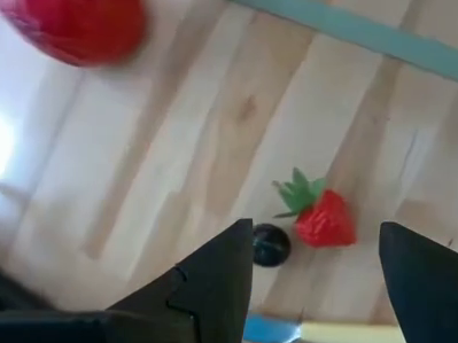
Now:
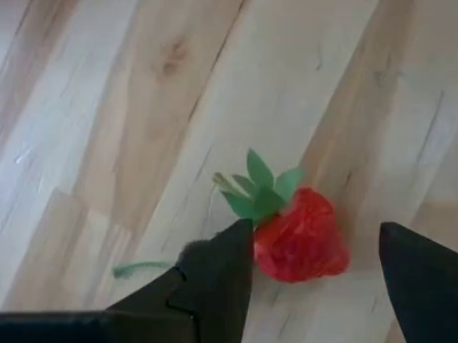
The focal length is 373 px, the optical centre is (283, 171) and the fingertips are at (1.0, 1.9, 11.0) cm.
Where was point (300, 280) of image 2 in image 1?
[325, 247]
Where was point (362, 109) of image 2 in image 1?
[364, 141]
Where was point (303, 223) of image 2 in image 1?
[327, 211]
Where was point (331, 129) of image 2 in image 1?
[345, 153]
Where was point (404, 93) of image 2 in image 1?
[391, 131]
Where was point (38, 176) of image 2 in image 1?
[160, 182]
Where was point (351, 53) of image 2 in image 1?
[357, 106]
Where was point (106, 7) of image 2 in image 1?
[204, 79]
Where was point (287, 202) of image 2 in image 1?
[317, 198]
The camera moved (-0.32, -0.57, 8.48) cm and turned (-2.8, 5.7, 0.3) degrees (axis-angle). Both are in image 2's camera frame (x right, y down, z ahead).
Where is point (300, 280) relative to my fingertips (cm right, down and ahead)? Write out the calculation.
In image 1: (325, 247)
Lens distortion: small
Corrected for the turn = (325, 247) rotated by (2.8, -5.7, -0.3) degrees = (288, 228)
Parallax in y = 228 − 280 = -52 px
Pixels from centre = 228 − 171 = 57 px
Depth = (focal length × move down − pixels from centre × move ahead) / parallax = (373 × (-0.57) − 57 × 8.48) / (-52) = (-212.61 − 483.36) / (-52) = -695.97 / (-52) = 13.4 cm
Right of the camera = (x − centre x) × depth / focal length = (300 − 283) × 13.4 / 373 = 0.6 cm
Down from the camera = (y − centre y) × depth / focal length = (280 − 171) × 13.4 / 373 = 3.9 cm
Offset = (right, down, depth) − fingertips = (0.6, 3.9, 13.4) − (1.0, 1.9, 11.0) = (-0.4, 2.0, 2.4) cm
If I closed now, would that point be between the fingertips? no
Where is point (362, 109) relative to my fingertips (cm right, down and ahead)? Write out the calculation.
In image 1: (364, 141)
Lens distortion: small
Corrected for the turn = (364, 141) rotated by (2.8, -5.7, -0.3) degrees = (326, 123)
Parallax in x = 326 − 362 = -36 px
Pixels from centre = 326 − 283 = 43 px
Depth = (focal length × move right − pixels from centre × move ahead) / parallax = (373 × (-0.32) − 43 × 8.48) / (-36) = (-119.36 − 364.64) / (-36) = -484 / (-36) = 13.4 cm
Right of the camera = (x − centre x) × depth / focal length = (362 − 283) × 13.4 / 373 = 2.8 cm
Down from the camera = (y − centre y) × depth / focal length = (109 − 171) × 13.4 / 373 = -2.2 cm
Offset = (right, down, depth) − fingertips = (2.8, -2.2, 13.4) − (1.0, 1.9, 11.0) = (1.8, -4.1, 2.4) cm
If I closed now, would that point be between the fingertips? no
